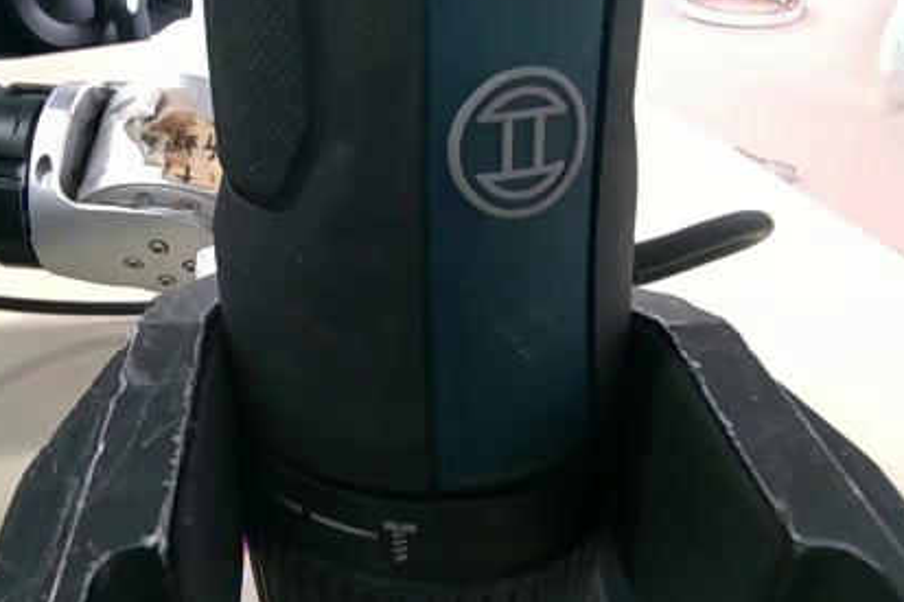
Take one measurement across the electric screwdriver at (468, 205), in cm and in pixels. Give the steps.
True span ~ 3.4 cm
Edge pixels: (217, 205), (633, 205)
Apparent span = 633 - 217 = 416 px
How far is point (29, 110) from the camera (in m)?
0.240
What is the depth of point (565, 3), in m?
0.062
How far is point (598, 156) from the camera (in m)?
0.066
